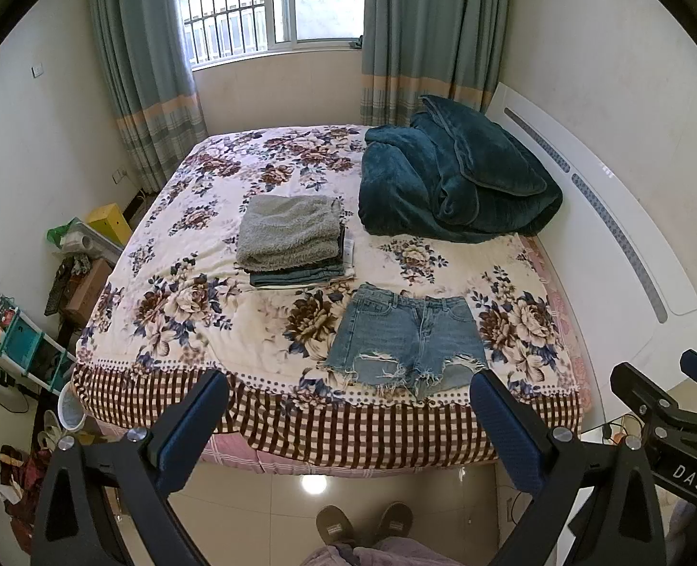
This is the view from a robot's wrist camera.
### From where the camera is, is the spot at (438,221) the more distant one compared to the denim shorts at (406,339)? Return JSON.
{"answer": true}

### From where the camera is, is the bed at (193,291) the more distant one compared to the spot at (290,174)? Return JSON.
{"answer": false}

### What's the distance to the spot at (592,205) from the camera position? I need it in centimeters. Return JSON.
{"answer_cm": 86.6}

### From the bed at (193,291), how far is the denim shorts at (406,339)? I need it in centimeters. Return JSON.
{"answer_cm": 77.8}

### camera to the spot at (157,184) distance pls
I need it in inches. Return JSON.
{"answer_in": 87.6}

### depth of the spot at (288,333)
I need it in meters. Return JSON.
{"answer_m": 0.898}

